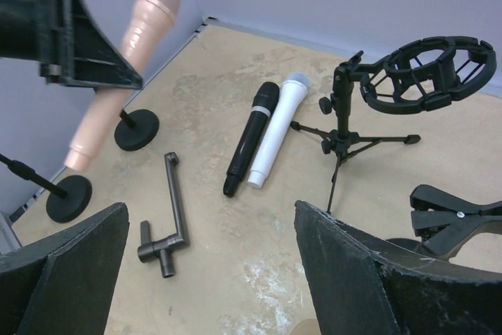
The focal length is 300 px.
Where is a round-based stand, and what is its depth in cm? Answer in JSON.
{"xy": [65, 209], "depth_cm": 62.7}
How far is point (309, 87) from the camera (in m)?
0.59
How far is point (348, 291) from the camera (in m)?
0.09
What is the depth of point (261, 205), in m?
0.50
